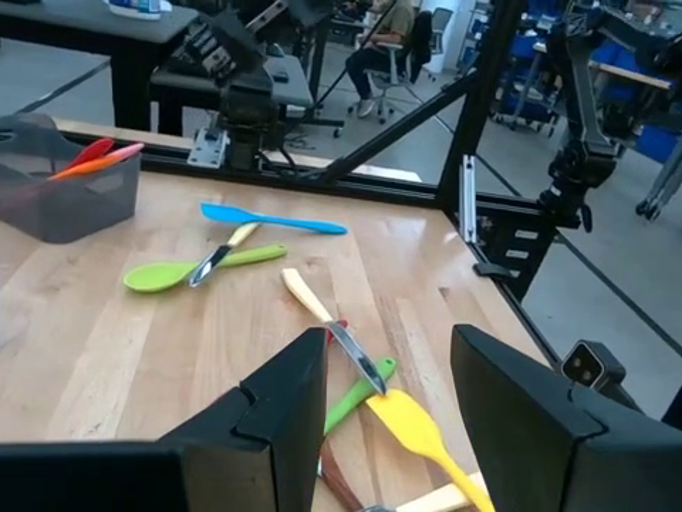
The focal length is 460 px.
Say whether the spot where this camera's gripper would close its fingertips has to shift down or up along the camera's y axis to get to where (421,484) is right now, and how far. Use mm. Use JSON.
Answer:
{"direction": "down", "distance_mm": 153}

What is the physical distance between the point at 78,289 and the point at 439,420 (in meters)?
0.37

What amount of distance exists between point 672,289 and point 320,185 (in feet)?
9.53

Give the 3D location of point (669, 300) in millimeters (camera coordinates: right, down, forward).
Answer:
(1919, 261, 2647)

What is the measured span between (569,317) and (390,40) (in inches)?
127.92

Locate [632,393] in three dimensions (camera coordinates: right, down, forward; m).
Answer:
(1.211, 0.569, 1.880)

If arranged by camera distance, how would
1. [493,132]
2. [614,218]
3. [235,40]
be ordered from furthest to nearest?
[493,132] > [614,218] > [235,40]

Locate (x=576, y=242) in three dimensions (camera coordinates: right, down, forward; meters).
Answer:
(1.600, -0.092, 3.111)

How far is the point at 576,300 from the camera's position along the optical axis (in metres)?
2.43

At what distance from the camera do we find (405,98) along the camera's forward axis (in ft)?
16.18

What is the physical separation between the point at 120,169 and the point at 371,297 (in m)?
0.33

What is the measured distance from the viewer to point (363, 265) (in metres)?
0.61

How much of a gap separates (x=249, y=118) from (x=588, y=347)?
55.6cm

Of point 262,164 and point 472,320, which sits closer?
point 472,320

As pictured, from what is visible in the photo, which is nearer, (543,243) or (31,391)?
(31,391)

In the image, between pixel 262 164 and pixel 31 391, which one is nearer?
pixel 31 391

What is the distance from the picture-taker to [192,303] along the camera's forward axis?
47.3 centimetres

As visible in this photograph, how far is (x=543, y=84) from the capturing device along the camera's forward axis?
5179 millimetres

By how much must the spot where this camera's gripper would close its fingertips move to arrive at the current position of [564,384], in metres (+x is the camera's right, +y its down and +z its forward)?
(0.025, 0.000, -0.036)

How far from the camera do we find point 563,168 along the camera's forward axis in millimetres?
852

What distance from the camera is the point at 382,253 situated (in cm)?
64.6

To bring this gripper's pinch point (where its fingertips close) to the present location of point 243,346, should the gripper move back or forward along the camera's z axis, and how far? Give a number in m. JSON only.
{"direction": "forward", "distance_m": 0.326}

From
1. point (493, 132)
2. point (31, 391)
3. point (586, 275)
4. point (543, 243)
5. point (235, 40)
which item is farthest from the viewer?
point (493, 132)

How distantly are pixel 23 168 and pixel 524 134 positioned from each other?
5578 mm

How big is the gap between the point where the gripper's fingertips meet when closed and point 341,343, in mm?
330

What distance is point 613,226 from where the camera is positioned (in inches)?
138.09

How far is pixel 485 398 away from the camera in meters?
0.09
